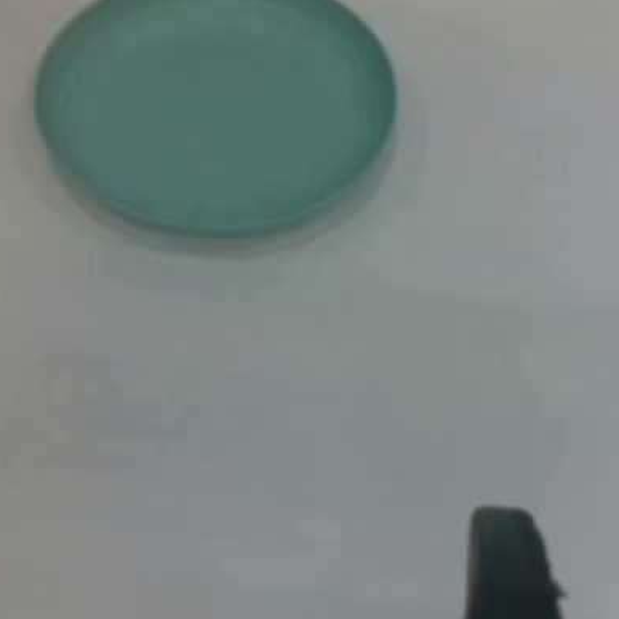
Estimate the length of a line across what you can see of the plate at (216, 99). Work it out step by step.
Real size ≈ 20.3 cm
Edge pixels: (34, 103), (395, 103)
Size in the image = 395 − 34 = 361 px
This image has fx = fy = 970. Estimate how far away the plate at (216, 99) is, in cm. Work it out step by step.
Distance = focal length × real size ÷ size in the image = 970 × 20.3 ÷ 361 = 54.5 cm
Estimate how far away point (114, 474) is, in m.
0.450
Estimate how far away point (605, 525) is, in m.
0.450
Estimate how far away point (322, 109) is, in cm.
56.9
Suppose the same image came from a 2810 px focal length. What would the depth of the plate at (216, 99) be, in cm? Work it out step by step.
Distance = focal length × real size ÷ size in the image = 2810 × 20.3 ÷ 361 = 158.0 cm
